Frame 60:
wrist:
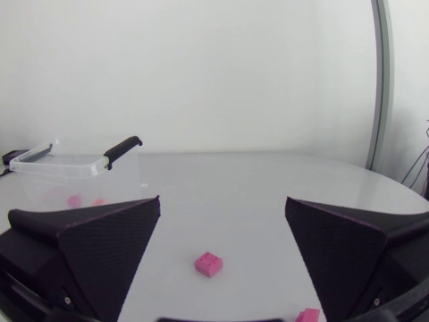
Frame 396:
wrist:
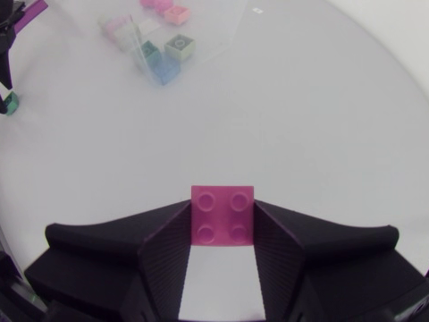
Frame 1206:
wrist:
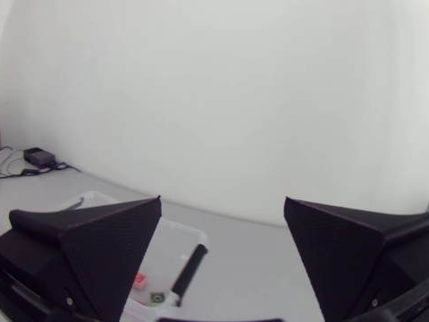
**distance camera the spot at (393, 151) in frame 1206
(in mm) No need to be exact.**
550 mm

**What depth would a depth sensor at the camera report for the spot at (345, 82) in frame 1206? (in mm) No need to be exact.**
543 mm

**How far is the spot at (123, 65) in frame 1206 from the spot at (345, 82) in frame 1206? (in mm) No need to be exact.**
832 mm

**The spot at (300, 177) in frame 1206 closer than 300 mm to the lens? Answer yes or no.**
No

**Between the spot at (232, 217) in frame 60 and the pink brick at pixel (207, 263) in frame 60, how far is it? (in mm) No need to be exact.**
150 mm

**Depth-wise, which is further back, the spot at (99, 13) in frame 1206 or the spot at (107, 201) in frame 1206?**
The spot at (99, 13) in frame 1206

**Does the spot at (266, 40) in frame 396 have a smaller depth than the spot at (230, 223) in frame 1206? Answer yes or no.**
Yes

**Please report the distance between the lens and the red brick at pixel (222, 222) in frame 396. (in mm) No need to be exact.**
101 mm

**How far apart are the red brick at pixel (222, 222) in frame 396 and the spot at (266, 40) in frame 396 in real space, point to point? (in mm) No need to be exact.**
306 mm

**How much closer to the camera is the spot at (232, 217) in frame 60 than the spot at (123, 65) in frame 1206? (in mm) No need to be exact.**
274 mm

